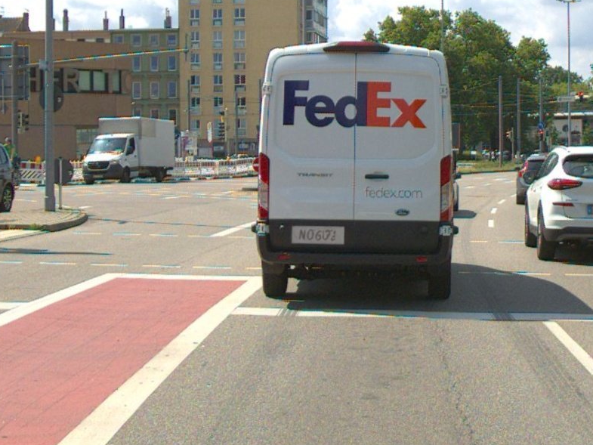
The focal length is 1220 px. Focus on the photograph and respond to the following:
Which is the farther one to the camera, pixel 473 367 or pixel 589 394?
pixel 473 367

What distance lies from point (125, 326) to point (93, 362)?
72.7 inches

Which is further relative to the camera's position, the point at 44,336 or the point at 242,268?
the point at 242,268

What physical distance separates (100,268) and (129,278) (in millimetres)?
1267

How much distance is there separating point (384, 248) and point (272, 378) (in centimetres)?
348

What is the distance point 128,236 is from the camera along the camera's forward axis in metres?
21.6

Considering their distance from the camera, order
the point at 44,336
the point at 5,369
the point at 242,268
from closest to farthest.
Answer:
the point at 5,369 → the point at 44,336 → the point at 242,268

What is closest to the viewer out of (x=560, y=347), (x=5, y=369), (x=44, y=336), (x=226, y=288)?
(x=5, y=369)

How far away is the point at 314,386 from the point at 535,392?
1435 mm

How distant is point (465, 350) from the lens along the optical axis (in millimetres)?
9463

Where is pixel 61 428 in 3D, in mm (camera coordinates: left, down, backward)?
(1264, 1060, -6781)

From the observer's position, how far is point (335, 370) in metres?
8.64

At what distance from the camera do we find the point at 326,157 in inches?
462

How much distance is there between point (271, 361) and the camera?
29.6 feet

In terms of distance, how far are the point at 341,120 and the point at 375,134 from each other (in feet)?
1.12

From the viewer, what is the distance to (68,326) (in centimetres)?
1073

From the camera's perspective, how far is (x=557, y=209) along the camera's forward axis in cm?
1707

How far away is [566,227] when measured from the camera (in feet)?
55.8

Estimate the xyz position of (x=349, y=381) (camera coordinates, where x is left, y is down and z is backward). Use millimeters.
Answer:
(-355, 1008, -8171)

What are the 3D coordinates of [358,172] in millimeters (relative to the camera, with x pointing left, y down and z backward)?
(-598, -455, -11698)

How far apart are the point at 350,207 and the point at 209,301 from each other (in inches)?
71.6

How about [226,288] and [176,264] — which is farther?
[176,264]

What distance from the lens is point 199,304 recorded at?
40.2 ft
